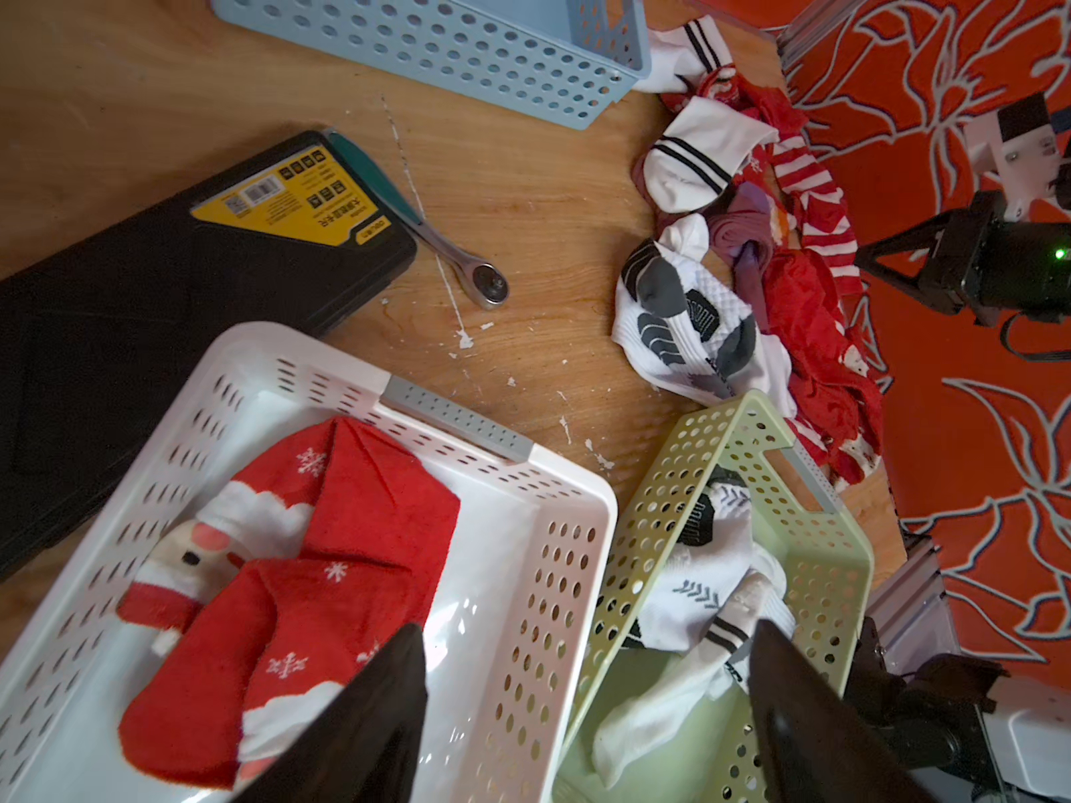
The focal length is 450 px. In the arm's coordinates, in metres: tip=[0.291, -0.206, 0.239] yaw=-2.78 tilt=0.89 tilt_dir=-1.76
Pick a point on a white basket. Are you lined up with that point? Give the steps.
White basket: at (534, 553)
Spot straight below the gripper: (393, 561)
Offset right in the image ≈ 0.092 m
Offset up in the image ≈ 0.000 m
Image right, in the arm's axes = (cos(yaw), sin(yaw)) = (cos(-2.78), sin(-2.78)) = (-0.935, -0.354)
Image up, in the arm's axes = (-sin(yaw), cos(yaw)) = (0.354, -0.935)
Move = offset right · image right + offset up · image up = 0.092 · (-0.935, -0.354) + 0.000 · (0.354, -0.935) = (-0.086, -0.033) m
Target = tip + move = (0.291, -0.206) + (-0.086, -0.033) = (0.205, -0.239) m
Distance to move = √((-0.086)² + (-0.033)²) = 0.092 m
Lined up (within 0.02 m)? 0.092 ≥ 0.02, so no
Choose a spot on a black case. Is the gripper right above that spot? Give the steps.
Black case: at (65, 352)
Spot straight below the gripper: (393, 561)
Offset right in the image ≈ -0.146 m
Offset up in the image ≈ 0.088 m
Image right, in the arm's axes = (cos(yaw), sin(yaw)) = (cos(-2.78), sin(-2.78)) = (-0.935, -0.354)
Image up, in the arm's axes = (-sin(yaw), cos(yaw)) = (0.354, -0.935)
Move = offset right · image right + offset up · image up = -0.146 · (-0.935, -0.354) + 0.088 · (0.354, -0.935) = (0.168, -0.031) m
Target = tip + move = (0.291, -0.206) + (0.168, -0.031) = (0.459, -0.237) m
Distance to move = √(0.168² + (-0.031)²) = 0.171 m
Lined up (within 0.02 m)? 0.171 ≥ 0.02, so no
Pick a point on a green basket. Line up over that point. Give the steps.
Green basket: at (802, 542)
Spot straight below the gripper: (393, 561)
Offset right in the image ≈ 0.378 m
Offset up in the image ≈ -0.002 m
Image right, in the arm's axes = (cos(yaw), sin(yaw)) = (cos(-2.78), sin(-2.78)) = (-0.935, -0.354)
Image up, in the arm's axes = (-sin(yaw), cos(yaw)) = (0.354, -0.935)
Move = offset right · image right + offset up · image up = 0.378 · (-0.935, -0.354) + (-0.002) · (0.354, -0.935) = (-0.354, -0.132) m
Target = tip + move = (0.291, -0.206) + (-0.354, -0.132) = (-0.063, -0.338) m
Distance to move = √((-0.354)² + (-0.132)²) = 0.378 m
Lined up before the move (within 0.02 m)? 0.378 ≥ 0.02, so no
